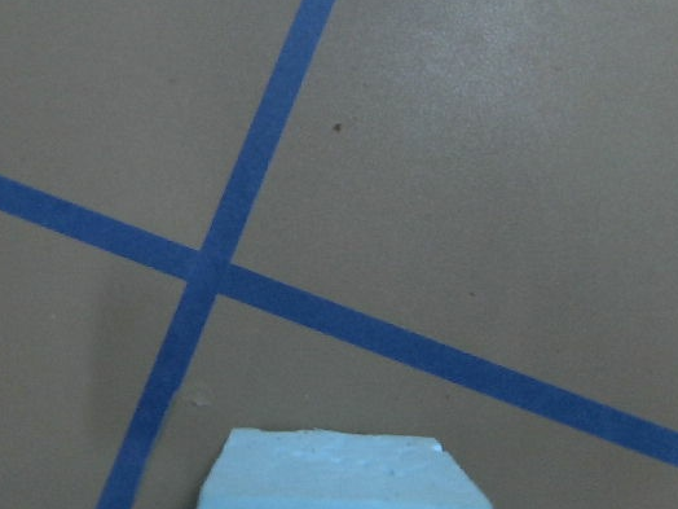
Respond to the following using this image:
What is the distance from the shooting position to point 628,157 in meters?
0.19

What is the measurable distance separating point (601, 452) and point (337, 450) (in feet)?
0.27

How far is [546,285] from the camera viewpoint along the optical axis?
0.18 meters

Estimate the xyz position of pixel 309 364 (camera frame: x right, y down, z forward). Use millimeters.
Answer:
(-9, 33, 179)

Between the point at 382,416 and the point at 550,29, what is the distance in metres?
0.13

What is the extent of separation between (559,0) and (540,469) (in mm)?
146

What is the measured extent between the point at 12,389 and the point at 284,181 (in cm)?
10.0

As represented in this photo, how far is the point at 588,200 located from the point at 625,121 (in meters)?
0.03

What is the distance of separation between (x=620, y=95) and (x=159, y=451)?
0.18 meters

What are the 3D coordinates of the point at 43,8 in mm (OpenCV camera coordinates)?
(-92, -76, 180)

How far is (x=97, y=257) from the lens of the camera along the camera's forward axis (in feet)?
0.58

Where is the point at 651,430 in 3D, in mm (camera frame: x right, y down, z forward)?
(94, 53, 185)

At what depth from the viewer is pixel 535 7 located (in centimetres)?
19.0

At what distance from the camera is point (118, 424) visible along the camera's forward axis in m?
0.17

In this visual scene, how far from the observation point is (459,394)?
0.18 metres

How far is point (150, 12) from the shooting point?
182mm

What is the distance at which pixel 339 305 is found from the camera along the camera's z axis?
18.1 centimetres

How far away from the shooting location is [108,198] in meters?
0.18
